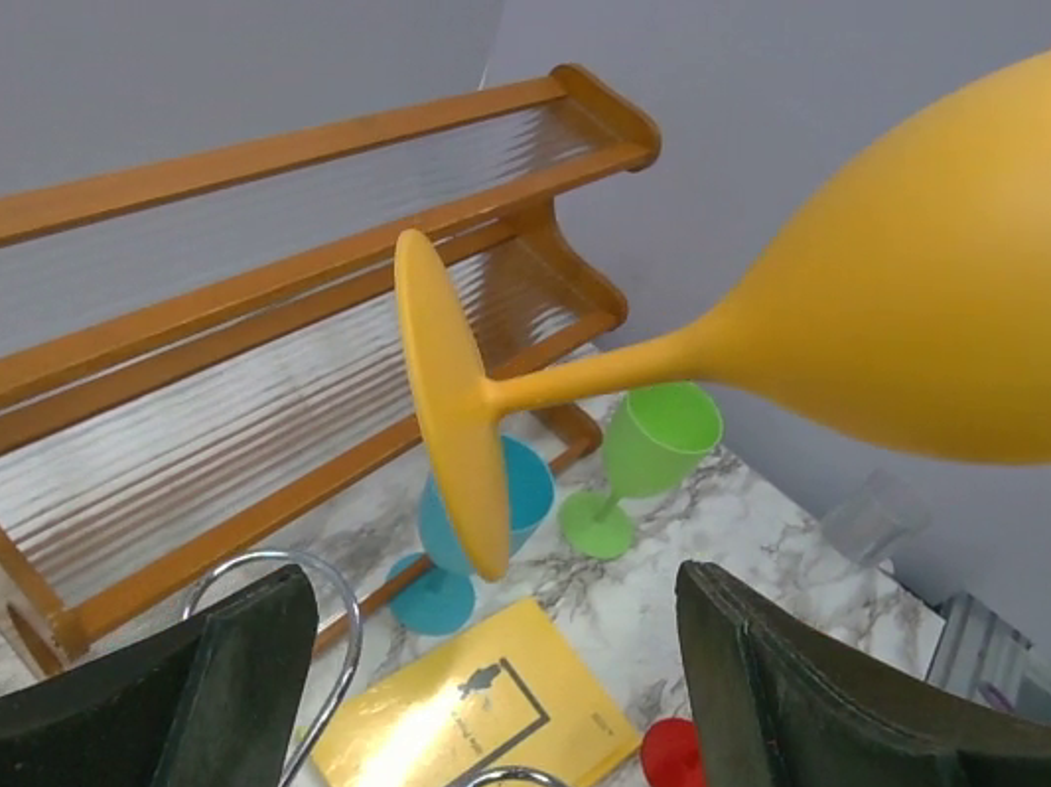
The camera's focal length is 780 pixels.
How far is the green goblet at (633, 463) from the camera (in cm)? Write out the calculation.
True size ≈ 6.5 cm
Edge pixels: (603, 438), (665, 490)
Apparent size = √((665 − 603)² + (490 − 438)²) = 81 px
Distance = focal length × true size / apparent size = 780 × 6.5 / 81 = 62.6 cm
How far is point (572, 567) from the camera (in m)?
0.69
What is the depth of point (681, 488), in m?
0.80
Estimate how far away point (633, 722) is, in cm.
62.4
